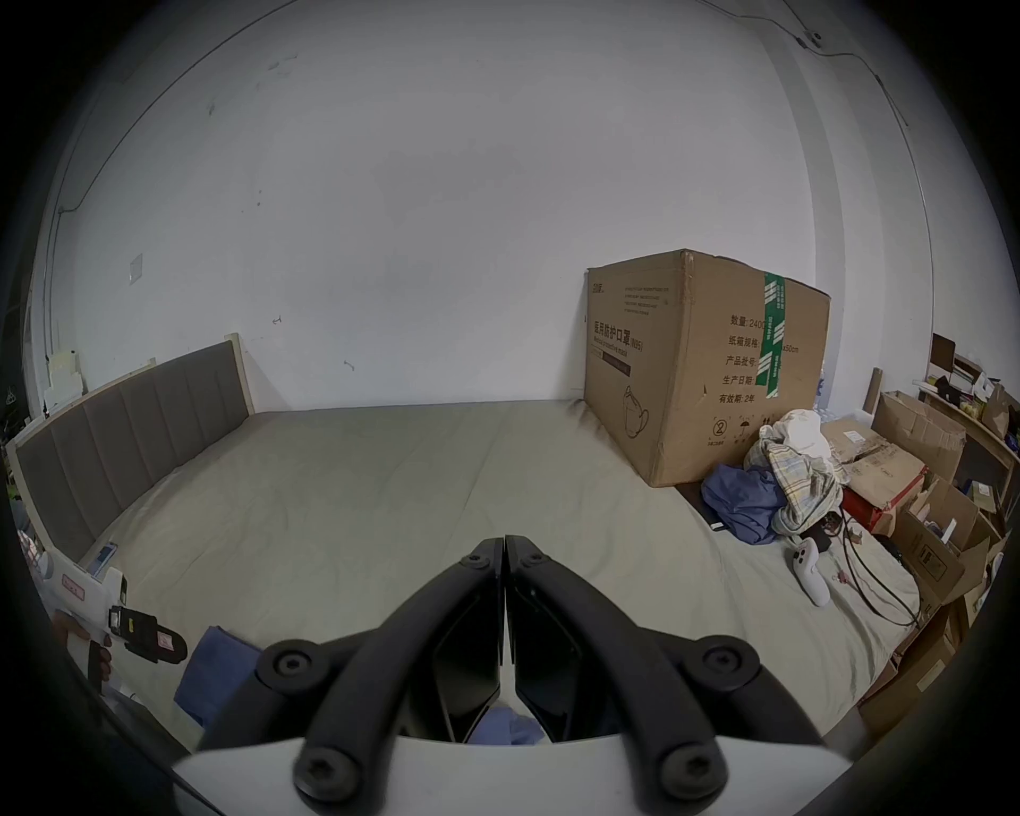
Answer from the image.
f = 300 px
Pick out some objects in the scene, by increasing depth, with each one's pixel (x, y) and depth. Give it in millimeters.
1. blue cloth: [747, 501]; 446 mm
2. large cardboard box: [690, 353]; 504 mm

